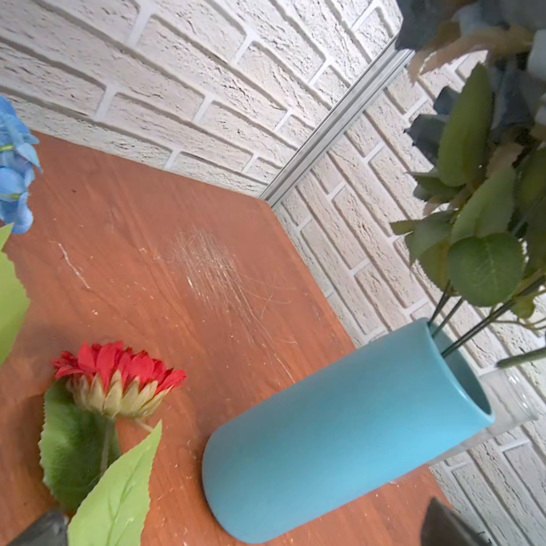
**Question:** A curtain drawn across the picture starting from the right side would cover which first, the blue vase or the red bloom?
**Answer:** The blue vase

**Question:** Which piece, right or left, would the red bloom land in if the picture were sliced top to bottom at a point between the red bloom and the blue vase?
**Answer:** Left

